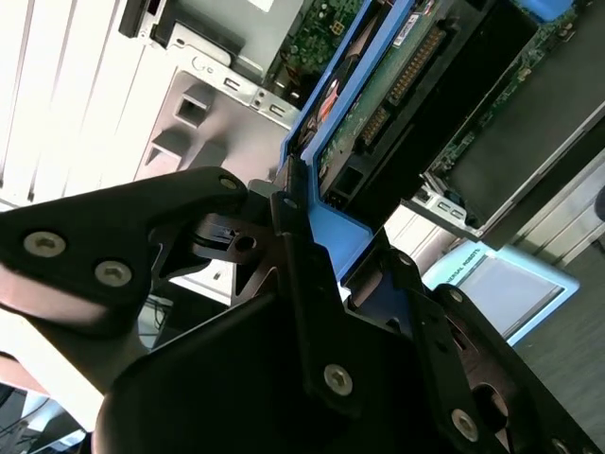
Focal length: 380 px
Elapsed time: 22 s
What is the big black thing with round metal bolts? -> a robot gripper
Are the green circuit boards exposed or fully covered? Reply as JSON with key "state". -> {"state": "exposed"}
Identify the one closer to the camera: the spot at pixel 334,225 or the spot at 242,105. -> the spot at pixel 334,225
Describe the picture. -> A black robot gripper reaches toward a blue-framed piece of electronics with circuit boards and connectors, with a light blue-edged tablet-like device off to the side.
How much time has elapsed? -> 22 seconds
